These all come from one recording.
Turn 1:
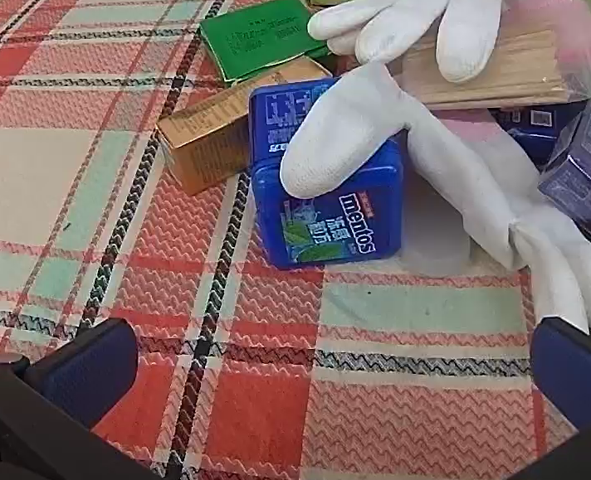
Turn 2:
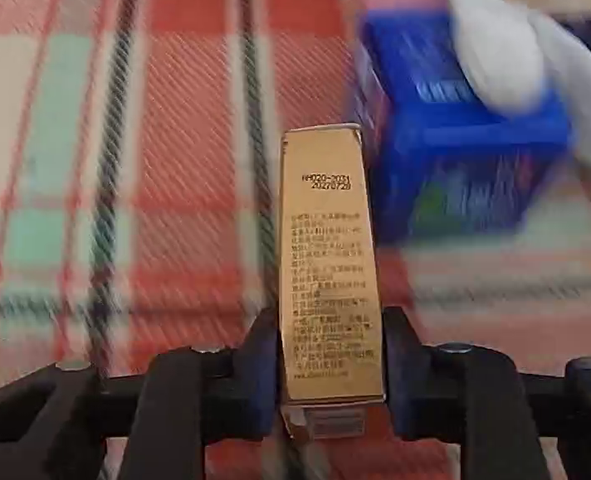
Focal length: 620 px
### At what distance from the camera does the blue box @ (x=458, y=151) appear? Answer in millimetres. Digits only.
154

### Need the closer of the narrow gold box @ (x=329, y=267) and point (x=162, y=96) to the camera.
narrow gold box @ (x=329, y=267)

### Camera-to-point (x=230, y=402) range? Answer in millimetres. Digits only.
98

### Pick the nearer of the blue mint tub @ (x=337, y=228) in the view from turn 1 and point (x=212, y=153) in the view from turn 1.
blue mint tub @ (x=337, y=228) in the view from turn 1

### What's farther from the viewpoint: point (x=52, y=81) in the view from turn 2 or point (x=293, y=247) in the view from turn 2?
point (x=52, y=81) in the view from turn 2

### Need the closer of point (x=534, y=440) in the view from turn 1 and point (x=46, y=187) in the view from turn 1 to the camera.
point (x=534, y=440) in the view from turn 1

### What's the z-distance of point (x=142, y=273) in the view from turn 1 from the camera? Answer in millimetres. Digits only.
253

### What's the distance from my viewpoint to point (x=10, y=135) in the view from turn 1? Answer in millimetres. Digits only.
317

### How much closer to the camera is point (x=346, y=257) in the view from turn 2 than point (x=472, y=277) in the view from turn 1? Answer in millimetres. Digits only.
101

